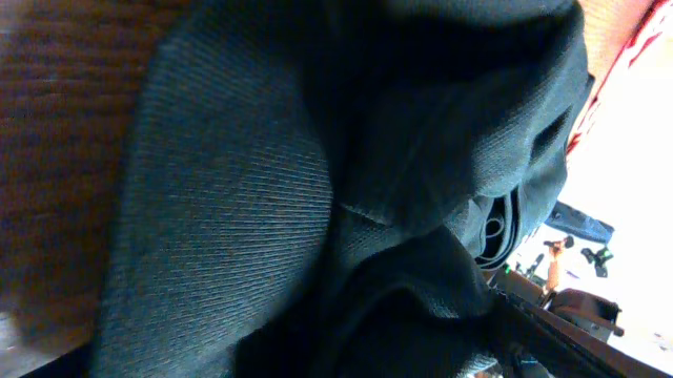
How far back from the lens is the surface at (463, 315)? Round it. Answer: 8 cm.
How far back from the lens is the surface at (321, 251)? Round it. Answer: 9 cm.
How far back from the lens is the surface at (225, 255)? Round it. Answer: 7 cm.
